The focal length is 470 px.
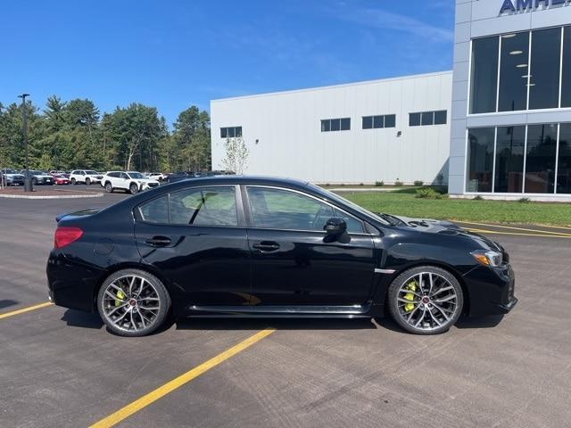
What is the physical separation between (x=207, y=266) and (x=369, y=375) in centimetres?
182

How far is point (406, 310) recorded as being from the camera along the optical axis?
4602mm

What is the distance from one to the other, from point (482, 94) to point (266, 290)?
21529 millimetres

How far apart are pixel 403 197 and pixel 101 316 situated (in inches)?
826

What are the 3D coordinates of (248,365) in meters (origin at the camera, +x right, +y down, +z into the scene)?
(-0.31, 1.27, 3.95)

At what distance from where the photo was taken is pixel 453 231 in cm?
489

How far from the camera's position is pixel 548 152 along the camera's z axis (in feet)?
69.1

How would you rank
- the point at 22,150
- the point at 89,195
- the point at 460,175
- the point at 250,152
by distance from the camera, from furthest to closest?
the point at 22,150 → the point at 250,152 → the point at 89,195 → the point at 460,175

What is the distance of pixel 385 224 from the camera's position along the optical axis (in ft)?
15.4

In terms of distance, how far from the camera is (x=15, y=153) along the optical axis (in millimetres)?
75375

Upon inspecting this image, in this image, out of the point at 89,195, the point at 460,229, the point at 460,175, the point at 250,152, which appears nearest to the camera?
the point at 460,229

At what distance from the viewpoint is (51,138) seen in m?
74.8

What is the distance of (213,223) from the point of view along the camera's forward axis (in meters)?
4.67

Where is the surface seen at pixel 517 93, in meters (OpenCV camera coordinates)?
(10.63, -5.55, 21.67)

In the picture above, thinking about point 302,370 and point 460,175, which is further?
point 460,175

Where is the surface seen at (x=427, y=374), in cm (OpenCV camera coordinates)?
(113, 127, 374)

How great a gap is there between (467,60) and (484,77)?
1.15 m

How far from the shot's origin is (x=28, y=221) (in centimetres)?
1482

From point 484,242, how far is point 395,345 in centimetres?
143

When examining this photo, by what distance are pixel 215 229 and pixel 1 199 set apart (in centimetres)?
2725

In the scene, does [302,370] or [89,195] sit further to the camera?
[89,195]

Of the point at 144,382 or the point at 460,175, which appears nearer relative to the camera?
the point at 144,382

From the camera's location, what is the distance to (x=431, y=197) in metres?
23.1
